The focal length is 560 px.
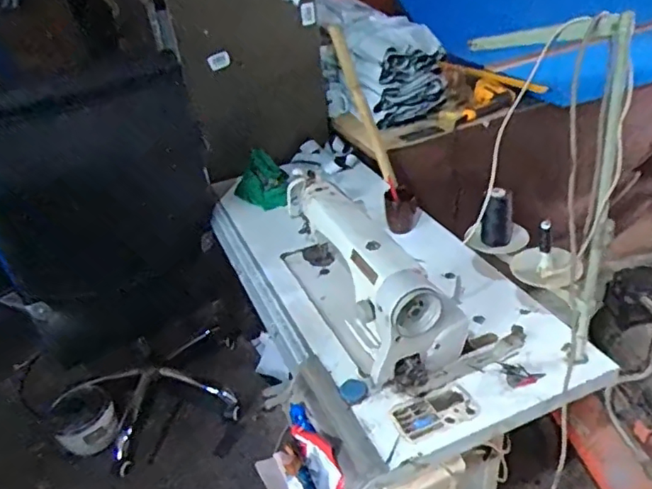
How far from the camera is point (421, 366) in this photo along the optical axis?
3.394ft

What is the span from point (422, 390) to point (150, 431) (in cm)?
127.1

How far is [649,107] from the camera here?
7.078 feet

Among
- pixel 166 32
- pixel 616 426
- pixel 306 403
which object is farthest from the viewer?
pixel 166 32

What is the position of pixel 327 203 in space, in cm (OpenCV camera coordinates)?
(0.2, -9.1, 124.3)

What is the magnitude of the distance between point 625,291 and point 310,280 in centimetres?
76.3

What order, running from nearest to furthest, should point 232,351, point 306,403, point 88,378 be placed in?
point 306,403, point 88,378, point 232,351

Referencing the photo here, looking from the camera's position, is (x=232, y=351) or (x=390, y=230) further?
(x=232, y=351)

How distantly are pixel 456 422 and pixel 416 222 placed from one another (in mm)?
643

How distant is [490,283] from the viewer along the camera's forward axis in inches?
49.64

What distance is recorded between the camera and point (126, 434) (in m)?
1.906

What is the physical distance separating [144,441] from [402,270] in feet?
4.468

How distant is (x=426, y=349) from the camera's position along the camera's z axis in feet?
3.405

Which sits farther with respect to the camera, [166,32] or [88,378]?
[88,378]

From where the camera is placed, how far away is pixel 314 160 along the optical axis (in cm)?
192.0

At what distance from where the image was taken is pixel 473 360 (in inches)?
42.41

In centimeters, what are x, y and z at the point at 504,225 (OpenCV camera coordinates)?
(35.5, -3.9, 112.2)

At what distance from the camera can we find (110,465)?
1.915 metres

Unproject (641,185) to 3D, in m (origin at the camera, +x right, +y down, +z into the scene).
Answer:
(1.317, -0.247, 2.358)

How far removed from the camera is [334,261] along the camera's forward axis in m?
1.402

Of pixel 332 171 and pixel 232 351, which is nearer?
pixel 332 171

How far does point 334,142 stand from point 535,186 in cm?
71.9

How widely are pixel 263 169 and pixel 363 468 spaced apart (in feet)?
3.363
